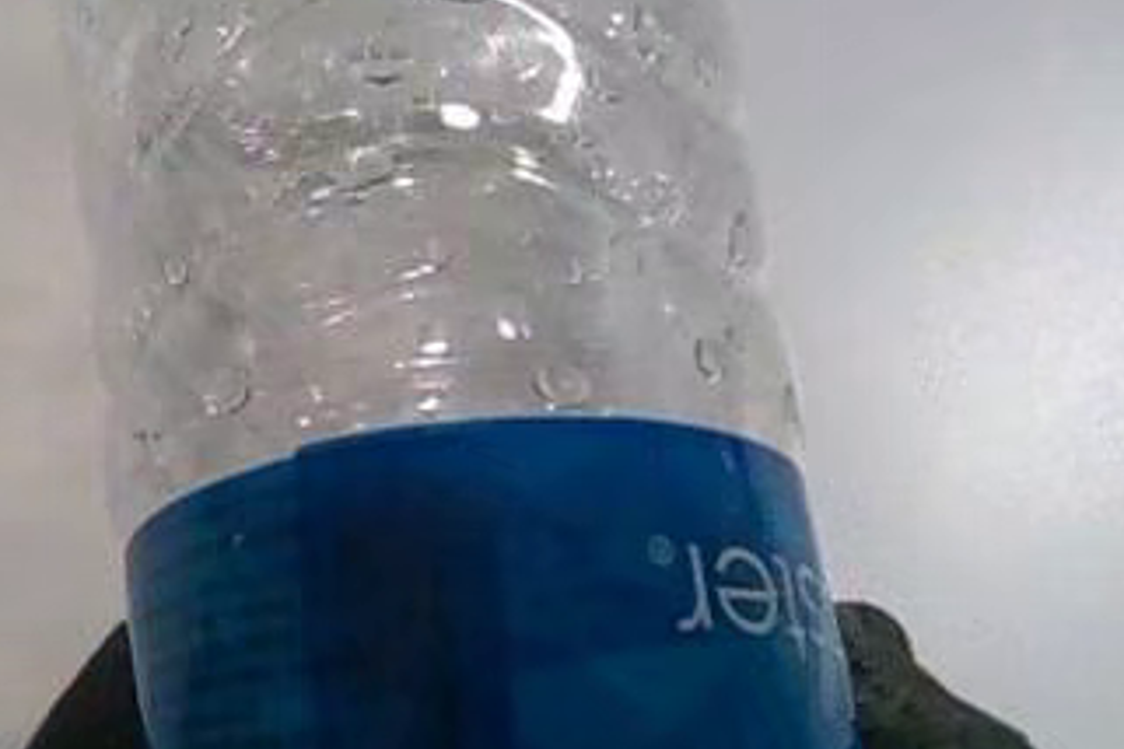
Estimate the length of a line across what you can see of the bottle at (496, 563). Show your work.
Physical span ≈ 3.9 cm
Opposite edges: (130, 594), (810, 537)
Span in the image = √((810 - 130)² + (594 - 537)²) = 682 px
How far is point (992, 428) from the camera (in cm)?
17.8
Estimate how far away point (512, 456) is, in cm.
7.0
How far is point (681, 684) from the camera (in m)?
0.069
